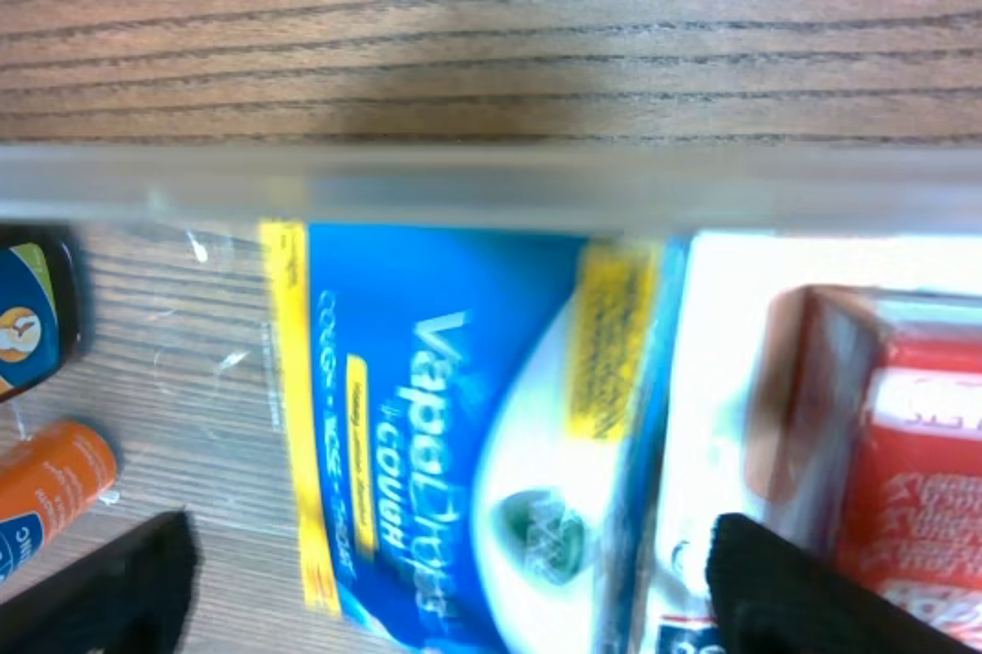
Measure how far the red box at 911,423 is from the gripper's fingertips.
A) 12 cm
B) 4 cm
C) 2 cm
D) 7 cm
Answer: D
